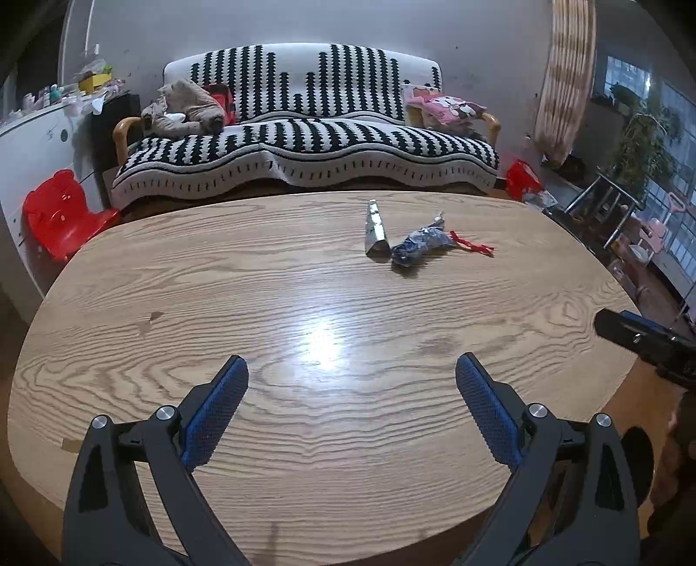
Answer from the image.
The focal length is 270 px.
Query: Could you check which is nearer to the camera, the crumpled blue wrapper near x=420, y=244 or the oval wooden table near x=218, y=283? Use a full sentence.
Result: When the crumpled blue wrapper near x=420, y=244 and the oval wooden table near x=218, y=283 are compared by distance to the camera, the closer is the oval wooden table.
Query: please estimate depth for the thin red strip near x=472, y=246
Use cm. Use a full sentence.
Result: From the viewpoint of this photo, the thin red strip near x=472, y=246 is 39.4 cm away.
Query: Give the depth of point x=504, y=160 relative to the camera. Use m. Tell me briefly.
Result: Point x=504, y=160 is at a depth of 1.856 m.
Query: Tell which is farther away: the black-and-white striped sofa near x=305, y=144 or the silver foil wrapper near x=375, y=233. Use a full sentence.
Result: In this photo, of the black-and-white striped sofa near x=305, y=144 and the silver foil wrapper near x=375, y=233, the more distant one is the black-and-white striped sofa.
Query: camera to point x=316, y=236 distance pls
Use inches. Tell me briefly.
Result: Looking through the camera, point x=316, y=236 is about 15.2 in away.
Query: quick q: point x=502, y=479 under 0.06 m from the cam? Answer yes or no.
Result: no
